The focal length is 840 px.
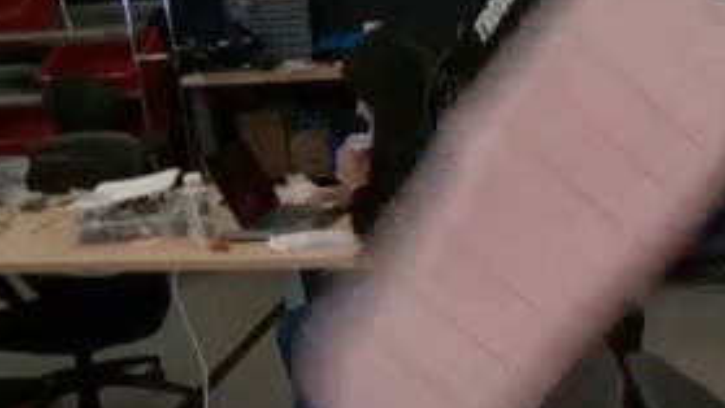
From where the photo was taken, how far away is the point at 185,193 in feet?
8.123

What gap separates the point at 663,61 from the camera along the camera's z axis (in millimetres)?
350

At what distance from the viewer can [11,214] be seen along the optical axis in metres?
2.939

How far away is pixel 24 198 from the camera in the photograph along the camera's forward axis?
3069 mm

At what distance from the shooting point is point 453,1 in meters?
5.339
